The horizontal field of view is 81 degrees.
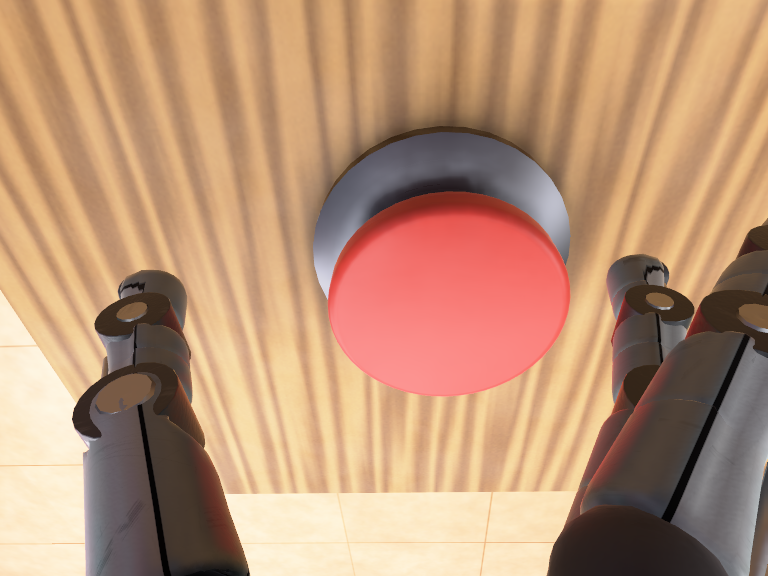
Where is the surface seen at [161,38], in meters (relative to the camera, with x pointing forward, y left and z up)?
(0.160, 0.079, 0.088)

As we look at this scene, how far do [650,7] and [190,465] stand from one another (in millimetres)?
189

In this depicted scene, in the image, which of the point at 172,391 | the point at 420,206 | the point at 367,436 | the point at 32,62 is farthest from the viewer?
the point at 367,436

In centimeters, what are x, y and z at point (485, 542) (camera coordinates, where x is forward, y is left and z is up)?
(196.5, -44.1, -110.5)

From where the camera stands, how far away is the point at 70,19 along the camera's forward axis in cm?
15.8

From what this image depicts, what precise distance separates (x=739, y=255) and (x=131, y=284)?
0.14 meters

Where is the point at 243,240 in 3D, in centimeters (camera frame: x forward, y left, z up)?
(20.7, 6.4, 2.2)

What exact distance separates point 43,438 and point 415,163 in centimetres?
198.5

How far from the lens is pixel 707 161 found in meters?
0.18

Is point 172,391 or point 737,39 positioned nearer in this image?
point 172,391

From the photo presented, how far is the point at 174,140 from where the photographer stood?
0.595 feet

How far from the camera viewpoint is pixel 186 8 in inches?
6.10

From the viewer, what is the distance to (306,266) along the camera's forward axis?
0.21m

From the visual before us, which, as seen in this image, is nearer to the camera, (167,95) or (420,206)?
(420,206)

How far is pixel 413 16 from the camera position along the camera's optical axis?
155mm

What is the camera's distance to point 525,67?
0.16 meters

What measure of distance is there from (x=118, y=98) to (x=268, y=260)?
8.6cm

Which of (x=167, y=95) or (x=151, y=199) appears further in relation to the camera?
(x=151, y=199)

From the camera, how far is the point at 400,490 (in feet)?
1.05

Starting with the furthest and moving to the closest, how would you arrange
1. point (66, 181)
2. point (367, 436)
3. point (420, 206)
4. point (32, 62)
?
point (367, 436) > point (66, 181) > point (32, 62) > point (420, 206)

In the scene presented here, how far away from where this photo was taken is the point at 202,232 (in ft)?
0.67

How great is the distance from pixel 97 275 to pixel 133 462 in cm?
18.5

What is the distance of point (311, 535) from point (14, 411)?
4.019 ft
